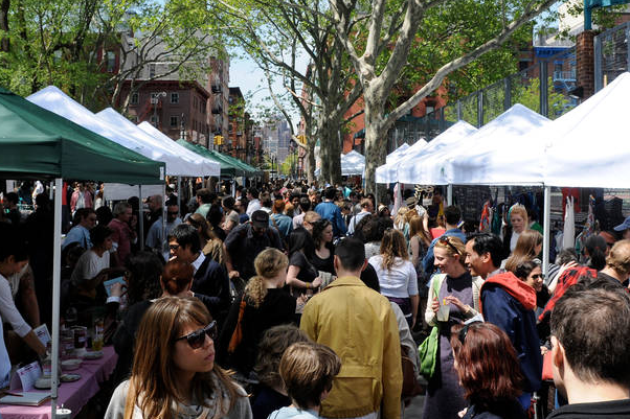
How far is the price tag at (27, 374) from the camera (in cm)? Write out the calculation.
Edge pixels: (11, 374), (41, 374)
True size ~ 21.5 cm
Apparent size = 41 - 11 = 30 px
Focal length ~ 650 px
Distance = focal length * true size / apparent size = 650 * 21.5 / 30 = 465.8 cm
